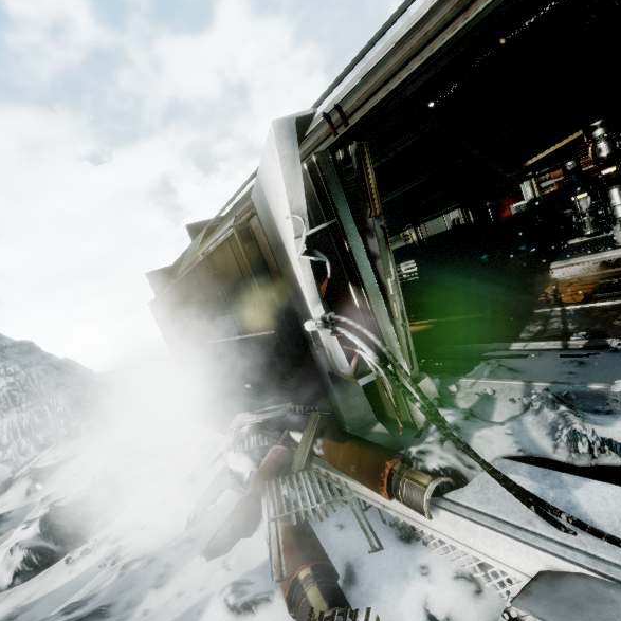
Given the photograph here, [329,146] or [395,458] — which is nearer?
[395,458]

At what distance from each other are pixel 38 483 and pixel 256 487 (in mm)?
6356

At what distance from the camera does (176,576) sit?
272 centimetres

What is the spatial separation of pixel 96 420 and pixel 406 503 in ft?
31.2

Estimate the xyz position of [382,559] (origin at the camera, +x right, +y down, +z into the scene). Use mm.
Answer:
(484, 1688, 2268)

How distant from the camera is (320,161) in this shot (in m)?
2.96

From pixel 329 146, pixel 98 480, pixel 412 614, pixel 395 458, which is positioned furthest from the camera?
pixel 98 480

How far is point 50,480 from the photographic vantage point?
679 cm

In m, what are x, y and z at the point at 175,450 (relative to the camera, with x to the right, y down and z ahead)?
(-2.36, 2.44, 5.76)

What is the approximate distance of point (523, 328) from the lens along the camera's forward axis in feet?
19.3

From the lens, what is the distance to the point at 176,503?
417 centimetres

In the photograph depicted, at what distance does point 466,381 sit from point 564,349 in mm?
1875

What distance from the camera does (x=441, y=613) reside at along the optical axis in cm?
186

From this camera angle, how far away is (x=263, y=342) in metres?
4.88

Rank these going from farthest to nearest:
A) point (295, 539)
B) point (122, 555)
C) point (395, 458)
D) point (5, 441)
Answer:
point (5, 441) → point (122, 555) → point (395, 458) → point (295, 539)

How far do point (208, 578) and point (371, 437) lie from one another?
1763 mm

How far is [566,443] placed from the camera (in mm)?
2287

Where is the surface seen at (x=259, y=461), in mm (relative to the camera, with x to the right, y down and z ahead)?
(-611, 1810, 3980)

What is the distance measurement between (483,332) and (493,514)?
15.9 ft

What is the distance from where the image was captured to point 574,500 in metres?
1.96

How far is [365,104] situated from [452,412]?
110 inches

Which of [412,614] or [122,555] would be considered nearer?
[412,614]
